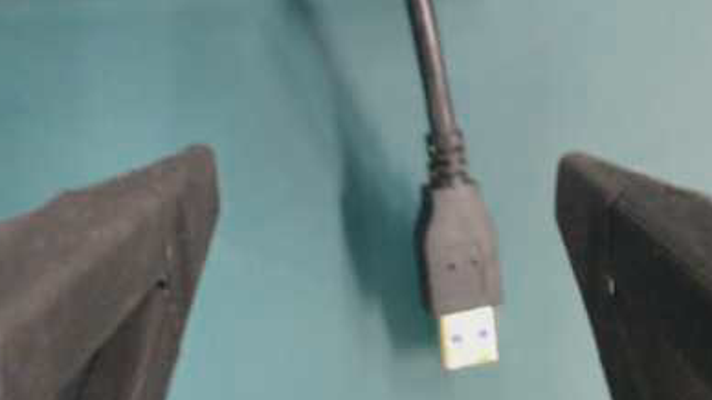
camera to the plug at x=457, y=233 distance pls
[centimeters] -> 24.6
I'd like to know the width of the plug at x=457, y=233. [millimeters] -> 17
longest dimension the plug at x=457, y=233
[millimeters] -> 42
